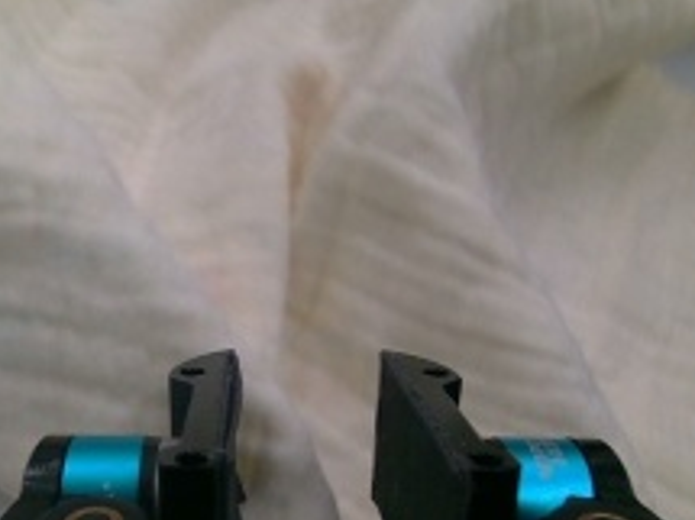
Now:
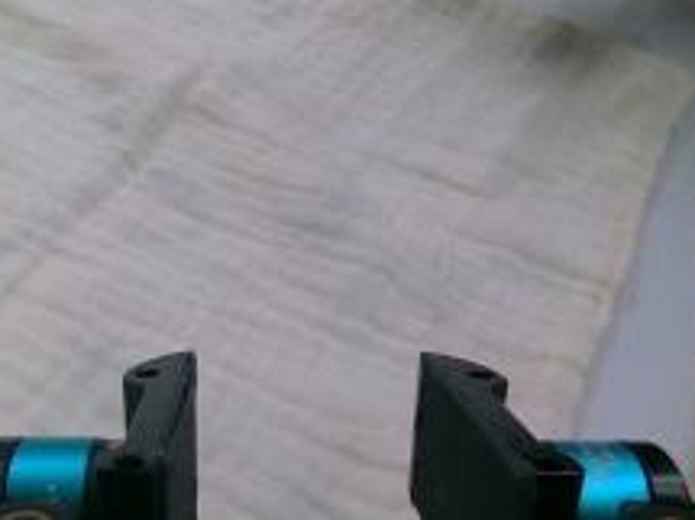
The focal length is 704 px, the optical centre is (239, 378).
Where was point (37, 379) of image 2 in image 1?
out of view
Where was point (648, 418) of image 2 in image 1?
out of view
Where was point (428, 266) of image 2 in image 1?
hidden
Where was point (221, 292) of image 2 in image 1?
out of view
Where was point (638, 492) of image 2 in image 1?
on the gripper
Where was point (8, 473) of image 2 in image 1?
on the gripper
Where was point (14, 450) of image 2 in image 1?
on the gripper
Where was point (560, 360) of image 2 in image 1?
out of view
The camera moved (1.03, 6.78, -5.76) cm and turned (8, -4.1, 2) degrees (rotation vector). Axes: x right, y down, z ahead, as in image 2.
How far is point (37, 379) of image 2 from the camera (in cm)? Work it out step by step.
Match in image 1: out of view, so can't triangulate
Depth ≈ 16.2 cm
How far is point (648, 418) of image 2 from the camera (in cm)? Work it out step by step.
Match in image 1: out of view, so can't triangulate
Depth ≈ 17.8 cm
